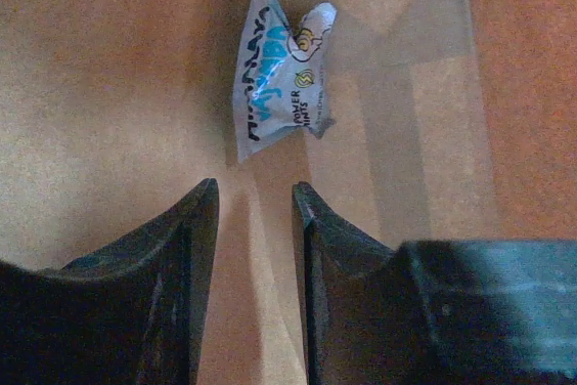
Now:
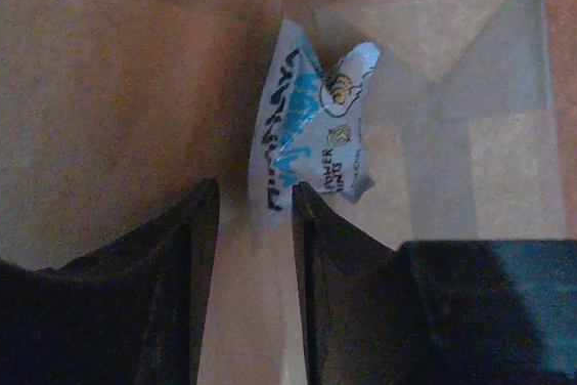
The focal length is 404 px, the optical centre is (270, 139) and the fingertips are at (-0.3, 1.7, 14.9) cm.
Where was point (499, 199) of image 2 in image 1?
[437, 129]
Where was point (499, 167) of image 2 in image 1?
[436, 102]
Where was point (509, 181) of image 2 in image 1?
[444, 114]
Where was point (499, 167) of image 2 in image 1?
[436, 102]
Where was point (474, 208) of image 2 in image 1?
[418, 138]
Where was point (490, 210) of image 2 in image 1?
[430, 139]
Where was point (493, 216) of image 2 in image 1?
[433, 144]
